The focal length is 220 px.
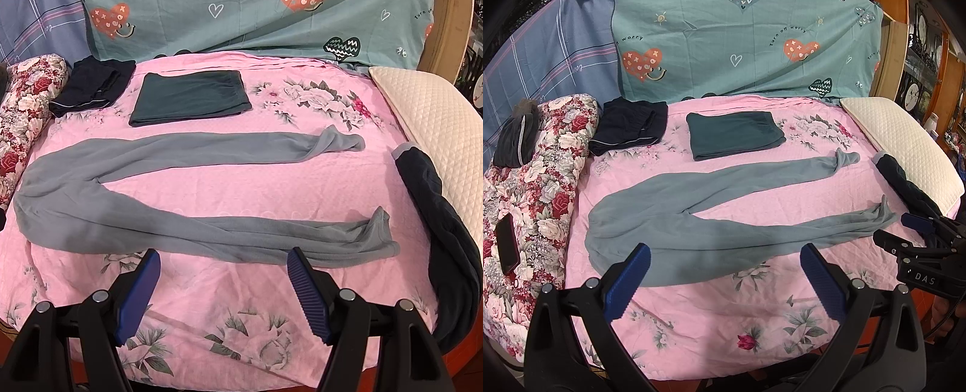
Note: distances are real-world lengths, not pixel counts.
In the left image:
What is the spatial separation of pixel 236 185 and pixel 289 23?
0.55 m

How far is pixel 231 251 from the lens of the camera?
282 millimetres

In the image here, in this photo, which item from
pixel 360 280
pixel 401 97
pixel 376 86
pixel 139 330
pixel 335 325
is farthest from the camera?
pixel 376 86

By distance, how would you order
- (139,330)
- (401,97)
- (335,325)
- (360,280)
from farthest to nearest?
(401,97), (360,280), (139,330), (335,325)

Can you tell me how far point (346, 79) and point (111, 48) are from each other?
0.79 metres

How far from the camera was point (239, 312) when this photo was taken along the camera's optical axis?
239mm

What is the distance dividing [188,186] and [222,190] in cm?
5.8

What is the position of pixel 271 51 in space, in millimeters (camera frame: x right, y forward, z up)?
(101, 577, 451)

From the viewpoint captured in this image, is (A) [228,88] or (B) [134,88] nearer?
(A) [228,88]

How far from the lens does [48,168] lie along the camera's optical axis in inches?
13.07

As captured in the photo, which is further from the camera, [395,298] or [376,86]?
[376,86]

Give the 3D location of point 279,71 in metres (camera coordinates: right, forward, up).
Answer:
(0.115, 0.557, 0.356)

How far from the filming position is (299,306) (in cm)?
24.1

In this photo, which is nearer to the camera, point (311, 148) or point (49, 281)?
point (49, 281)

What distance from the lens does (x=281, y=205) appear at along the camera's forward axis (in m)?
0.33

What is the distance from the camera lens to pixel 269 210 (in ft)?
1.08

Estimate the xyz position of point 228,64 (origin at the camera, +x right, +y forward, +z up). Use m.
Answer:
(-0.033, 0.560, 0.381)

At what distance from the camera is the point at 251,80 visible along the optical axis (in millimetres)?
529

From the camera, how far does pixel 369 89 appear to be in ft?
1.85

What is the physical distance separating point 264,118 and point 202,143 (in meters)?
0.15

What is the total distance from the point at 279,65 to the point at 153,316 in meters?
0.67

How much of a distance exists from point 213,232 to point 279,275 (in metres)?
0.10

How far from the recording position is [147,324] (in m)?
0.22
